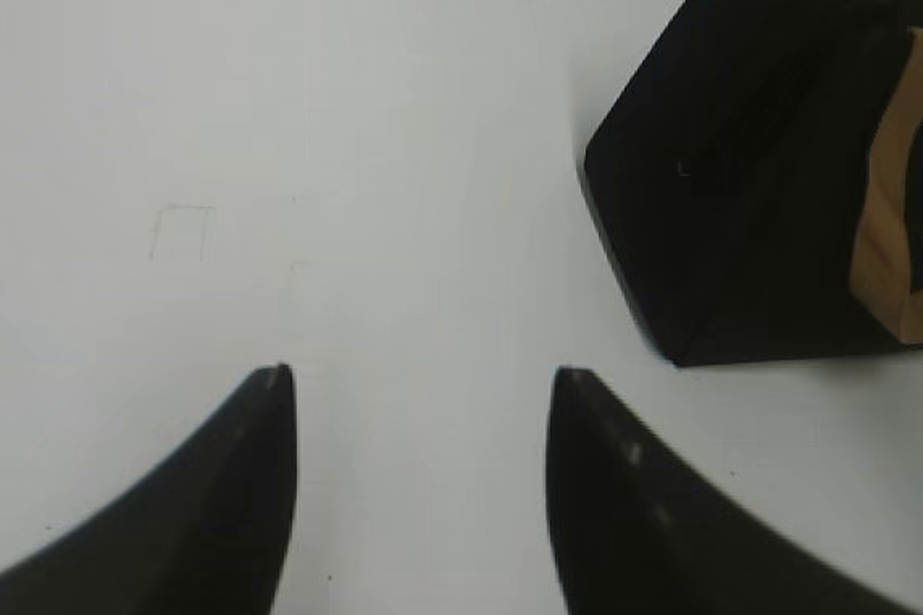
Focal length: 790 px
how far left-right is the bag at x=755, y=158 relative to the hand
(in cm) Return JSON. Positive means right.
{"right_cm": 14.6}
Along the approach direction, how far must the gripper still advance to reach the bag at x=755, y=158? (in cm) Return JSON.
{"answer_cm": 23.1}
